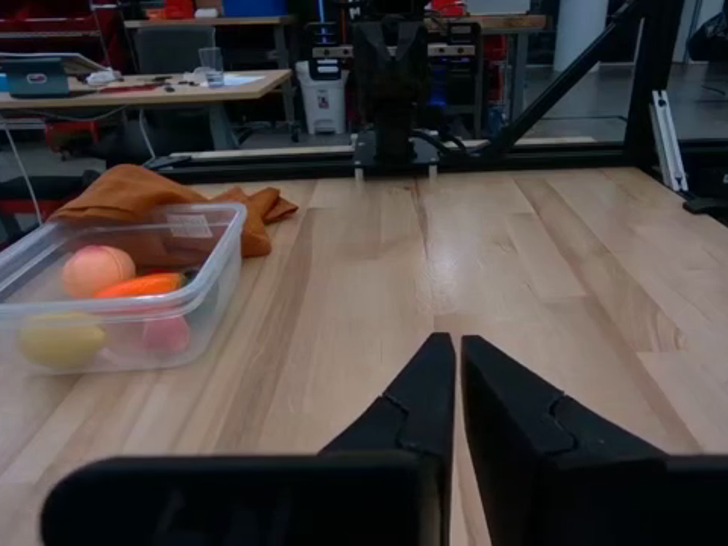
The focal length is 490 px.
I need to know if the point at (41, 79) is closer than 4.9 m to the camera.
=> yes
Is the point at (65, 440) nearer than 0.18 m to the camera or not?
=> no
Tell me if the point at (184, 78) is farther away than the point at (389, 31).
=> yes
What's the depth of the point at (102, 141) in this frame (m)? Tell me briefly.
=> About 2.829 m.
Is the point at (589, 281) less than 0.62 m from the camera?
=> yes
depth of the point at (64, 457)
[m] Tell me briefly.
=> 0.295 m, roughly.
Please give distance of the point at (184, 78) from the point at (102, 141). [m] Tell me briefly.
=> roughly 0.667 m
